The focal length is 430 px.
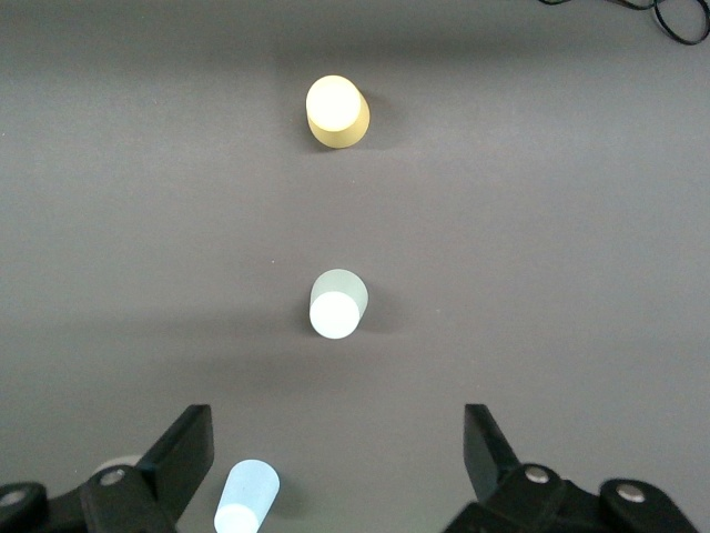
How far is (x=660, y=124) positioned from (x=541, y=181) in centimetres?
15.6

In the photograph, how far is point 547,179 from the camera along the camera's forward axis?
1.760 ft

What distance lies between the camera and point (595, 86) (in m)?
0.515

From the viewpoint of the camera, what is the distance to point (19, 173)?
55.3 cm

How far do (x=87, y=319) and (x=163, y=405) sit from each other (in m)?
0.160

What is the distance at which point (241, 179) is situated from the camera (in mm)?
546

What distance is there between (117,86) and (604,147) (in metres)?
0.610

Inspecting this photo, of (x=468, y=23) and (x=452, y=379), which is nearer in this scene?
(x=468, y=23)

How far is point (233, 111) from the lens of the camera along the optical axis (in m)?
0.532

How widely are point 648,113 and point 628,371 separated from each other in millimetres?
335

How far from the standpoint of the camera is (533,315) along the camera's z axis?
1.869 feet

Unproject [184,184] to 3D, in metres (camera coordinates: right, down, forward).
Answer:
(-0.223, -0.107, 0.550)

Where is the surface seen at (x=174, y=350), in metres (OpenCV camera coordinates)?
(-0.254, 0.114, 0.592)

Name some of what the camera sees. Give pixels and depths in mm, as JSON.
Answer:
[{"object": "blue cup", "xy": [245, 496], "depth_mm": 559}]

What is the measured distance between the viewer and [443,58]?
514mm

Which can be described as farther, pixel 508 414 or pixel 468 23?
pixel 508 414

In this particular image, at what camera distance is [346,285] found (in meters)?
0.515

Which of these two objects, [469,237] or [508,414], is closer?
[469,237]
